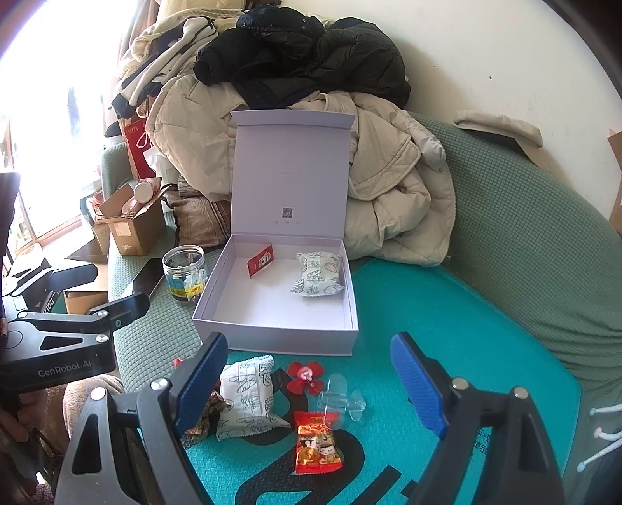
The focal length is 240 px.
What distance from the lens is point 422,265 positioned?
0.490 meters

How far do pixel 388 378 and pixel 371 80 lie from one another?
26.52 inches

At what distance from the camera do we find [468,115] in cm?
32.4

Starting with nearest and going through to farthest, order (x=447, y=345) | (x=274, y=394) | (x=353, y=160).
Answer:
(x=274, y=394) < (x=447, y=345) < (x=353, y=160)

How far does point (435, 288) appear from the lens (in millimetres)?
450

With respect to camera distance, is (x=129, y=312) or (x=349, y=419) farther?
(x=349, y=419)

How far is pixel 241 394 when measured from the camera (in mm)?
231

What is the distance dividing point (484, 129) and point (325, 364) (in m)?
0.524

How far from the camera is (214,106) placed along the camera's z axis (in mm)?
416

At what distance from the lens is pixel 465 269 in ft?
1.577

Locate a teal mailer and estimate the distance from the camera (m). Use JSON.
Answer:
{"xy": [446, 310], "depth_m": 0.405}

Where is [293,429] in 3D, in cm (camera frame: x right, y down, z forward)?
(-1.9, 19.6, 24.4)

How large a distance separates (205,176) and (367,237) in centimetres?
34.0

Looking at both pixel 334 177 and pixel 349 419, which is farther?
pixel 334 177

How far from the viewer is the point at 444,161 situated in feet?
1.441

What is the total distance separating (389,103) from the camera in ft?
1.551

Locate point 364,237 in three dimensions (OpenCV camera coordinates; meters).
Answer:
(0.109, -0.060, 0.459)

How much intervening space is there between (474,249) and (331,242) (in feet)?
1.111

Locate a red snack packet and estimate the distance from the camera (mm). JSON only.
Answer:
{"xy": [316, 442], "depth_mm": 217}
